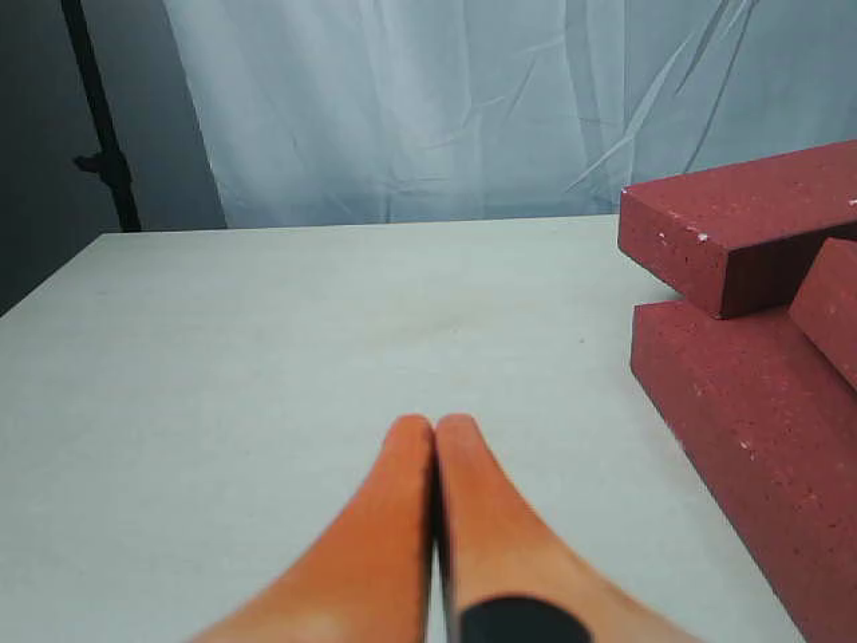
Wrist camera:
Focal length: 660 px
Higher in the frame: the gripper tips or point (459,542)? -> the gripper tips
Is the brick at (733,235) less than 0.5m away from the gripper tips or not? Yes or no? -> yes
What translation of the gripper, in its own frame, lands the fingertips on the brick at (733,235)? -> right by 0.181m, down by 0.036m, forward by 0.282m
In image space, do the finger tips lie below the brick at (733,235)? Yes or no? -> yes
